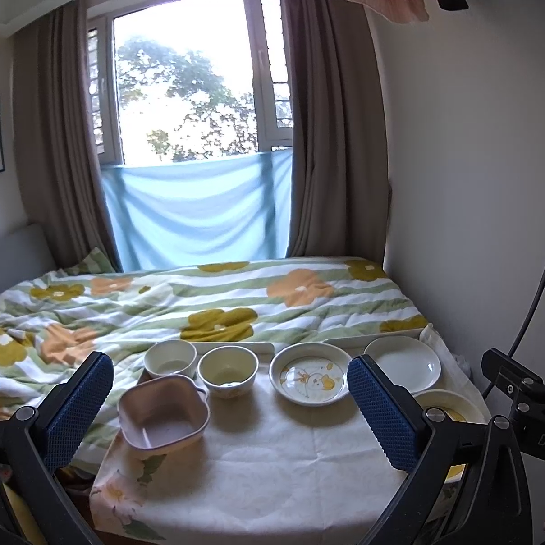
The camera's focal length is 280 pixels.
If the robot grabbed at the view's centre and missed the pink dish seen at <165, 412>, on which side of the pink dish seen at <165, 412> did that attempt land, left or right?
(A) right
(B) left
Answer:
A
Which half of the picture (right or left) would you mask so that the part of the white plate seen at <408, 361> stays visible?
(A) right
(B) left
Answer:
B
